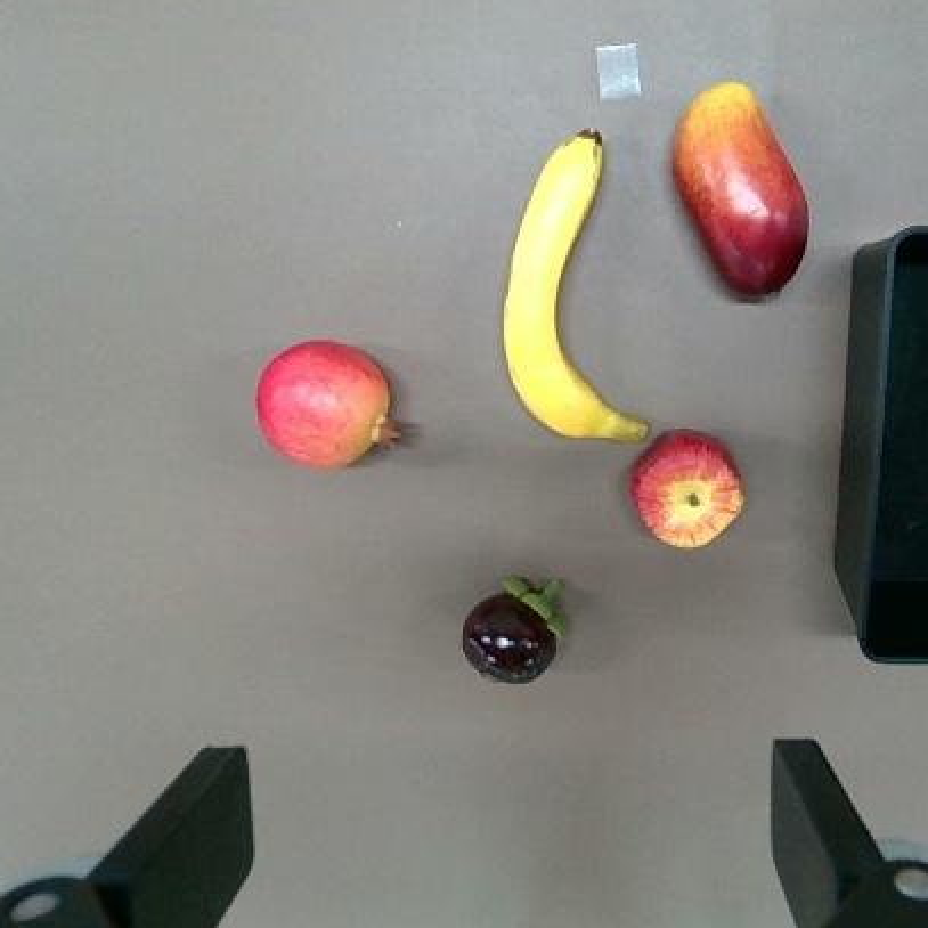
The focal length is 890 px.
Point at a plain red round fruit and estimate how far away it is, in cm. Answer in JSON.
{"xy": [322, 402], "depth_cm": 51.2}
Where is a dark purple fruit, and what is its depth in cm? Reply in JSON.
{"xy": [509, 632], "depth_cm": 55.6}
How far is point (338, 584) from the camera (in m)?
0.61
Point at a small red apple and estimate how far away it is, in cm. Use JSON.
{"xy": [687, 489], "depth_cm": 52.2}
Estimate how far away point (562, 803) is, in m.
0.64
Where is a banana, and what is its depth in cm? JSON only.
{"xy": [548, 297], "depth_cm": 52.7}
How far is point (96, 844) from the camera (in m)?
0.66
